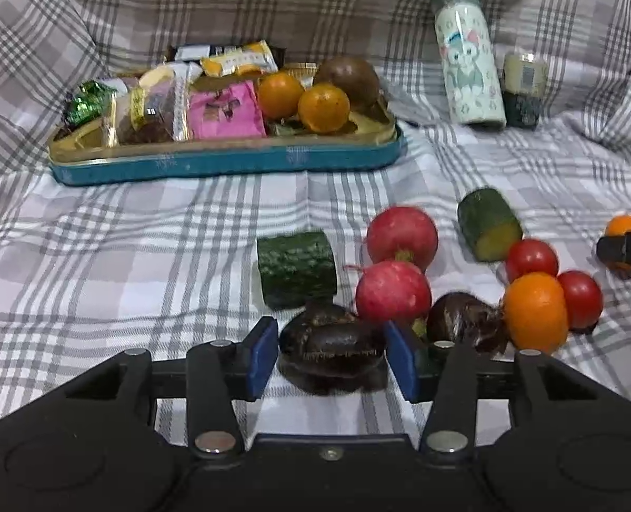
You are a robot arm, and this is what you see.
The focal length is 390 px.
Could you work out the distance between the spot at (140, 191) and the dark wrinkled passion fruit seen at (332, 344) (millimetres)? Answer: 201 mm
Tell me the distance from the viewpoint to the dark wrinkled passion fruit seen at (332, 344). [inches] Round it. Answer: It's about 6 in away.
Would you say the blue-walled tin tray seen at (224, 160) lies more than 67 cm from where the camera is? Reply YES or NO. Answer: NO
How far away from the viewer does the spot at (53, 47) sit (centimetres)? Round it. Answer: It's roughly 31 cm from the lens.
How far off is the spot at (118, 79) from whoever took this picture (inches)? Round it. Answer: I'd say 13 in.
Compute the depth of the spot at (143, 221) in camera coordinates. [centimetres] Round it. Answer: 25 cm or so.
